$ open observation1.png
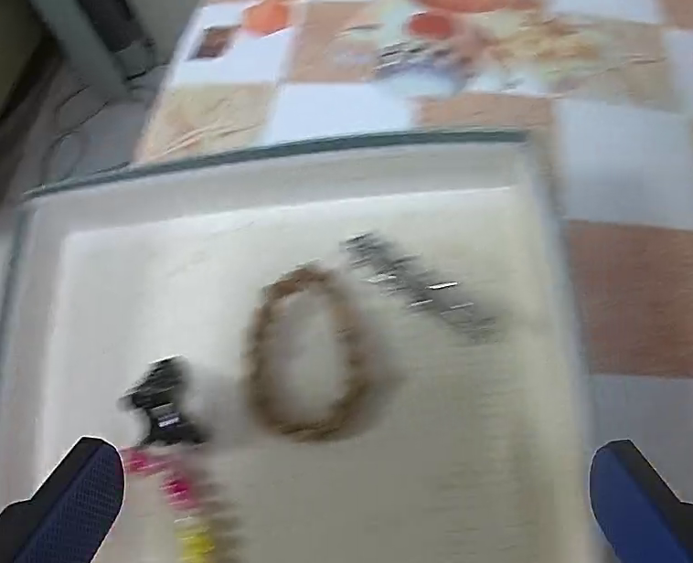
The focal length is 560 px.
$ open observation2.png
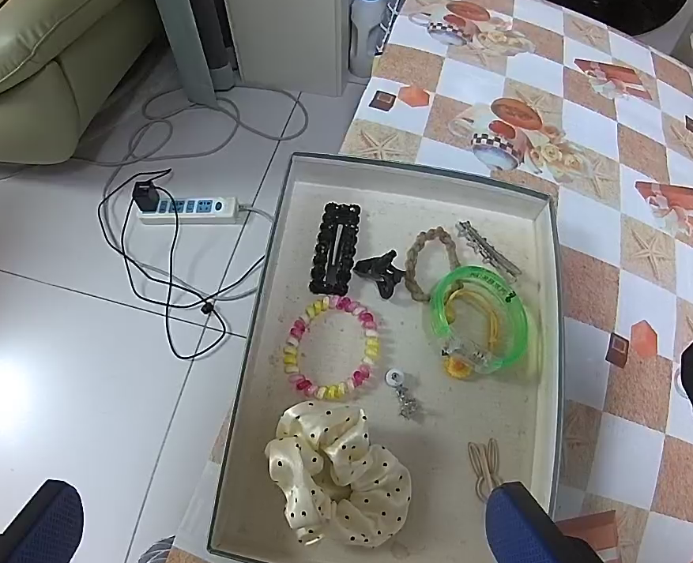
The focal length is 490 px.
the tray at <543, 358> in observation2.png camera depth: 33.3 centimeters
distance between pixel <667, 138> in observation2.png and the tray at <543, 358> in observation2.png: 34.6 centimeters
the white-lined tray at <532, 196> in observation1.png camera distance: 19.7 centimeters
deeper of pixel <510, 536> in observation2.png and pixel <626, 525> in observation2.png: Pixel <626, 525> in observation2.png
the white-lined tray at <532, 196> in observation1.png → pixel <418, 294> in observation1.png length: 5.6 centimeters
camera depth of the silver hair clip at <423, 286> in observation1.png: 20.7 centimeters
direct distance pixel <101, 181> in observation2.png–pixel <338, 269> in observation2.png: 97.0 centimeters
